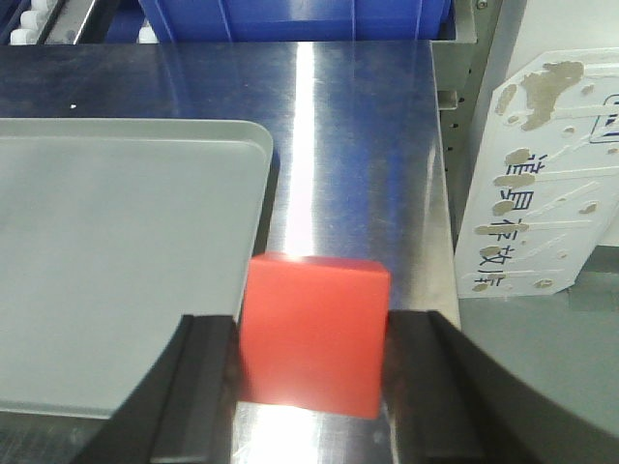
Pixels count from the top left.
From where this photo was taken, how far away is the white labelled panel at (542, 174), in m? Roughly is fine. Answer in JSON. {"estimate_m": 0.85}
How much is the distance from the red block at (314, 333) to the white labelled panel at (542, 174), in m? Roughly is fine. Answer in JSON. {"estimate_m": 0.86}
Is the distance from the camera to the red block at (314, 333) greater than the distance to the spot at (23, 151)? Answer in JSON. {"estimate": false}
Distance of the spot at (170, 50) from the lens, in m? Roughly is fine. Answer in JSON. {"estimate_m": 0.52}
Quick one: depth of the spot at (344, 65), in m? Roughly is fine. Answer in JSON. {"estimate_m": 0.48}
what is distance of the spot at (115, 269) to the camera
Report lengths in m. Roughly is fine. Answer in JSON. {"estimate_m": 0.34}
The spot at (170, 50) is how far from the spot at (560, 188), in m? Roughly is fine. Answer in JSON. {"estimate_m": 0.71}
